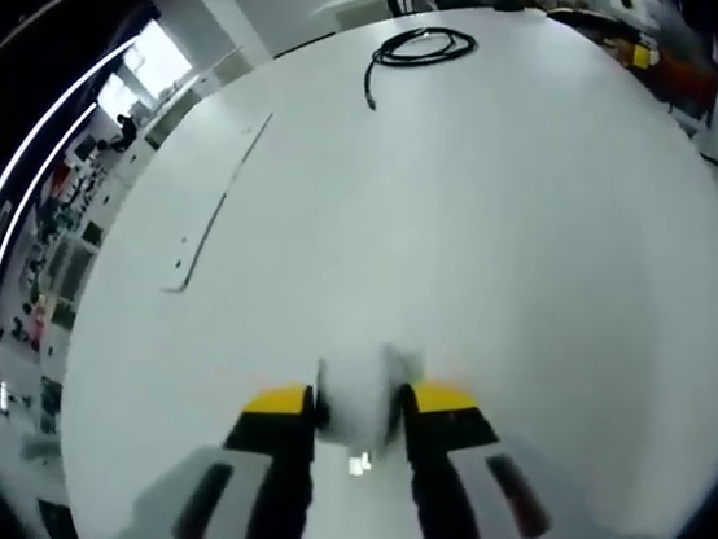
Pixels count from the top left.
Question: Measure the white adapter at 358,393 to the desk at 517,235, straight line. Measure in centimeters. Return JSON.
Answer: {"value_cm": 13.0}

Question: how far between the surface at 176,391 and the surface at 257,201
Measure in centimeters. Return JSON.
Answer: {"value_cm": 20.5}

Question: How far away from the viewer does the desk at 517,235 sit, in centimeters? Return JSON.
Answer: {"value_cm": 14.8}

